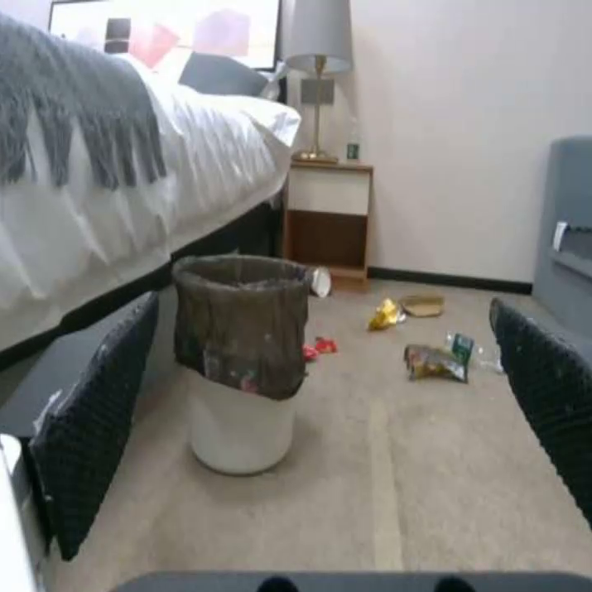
[request] Can you estimate how wide the trash can actually is, in centimetres? No need to be exact.
[reply] 20 centimetres
[request] If I'm looking through this camera, how far away is the trash can, in centimetres? No need to be exact.
[reply] 60 centimetres
